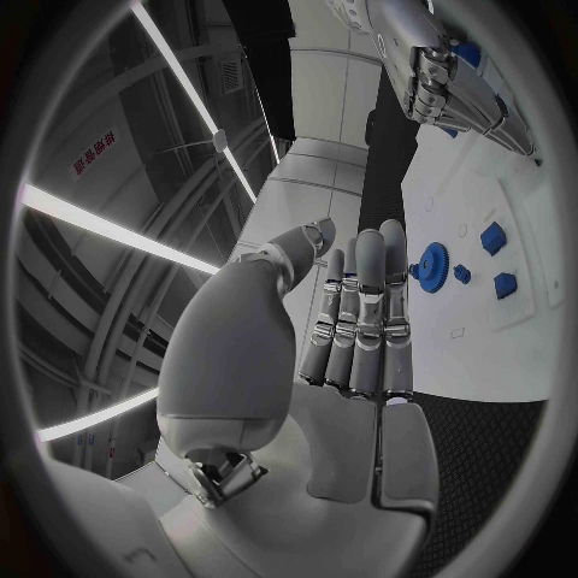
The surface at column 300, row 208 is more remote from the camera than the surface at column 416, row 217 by 1.42 m.
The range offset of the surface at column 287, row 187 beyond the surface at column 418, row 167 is 1.60 m.
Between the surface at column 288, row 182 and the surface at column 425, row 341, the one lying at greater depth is the surface at column 288, row 182.
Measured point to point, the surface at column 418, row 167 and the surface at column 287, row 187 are 1.82 m apart.
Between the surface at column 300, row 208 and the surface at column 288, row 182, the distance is 0.45 m.
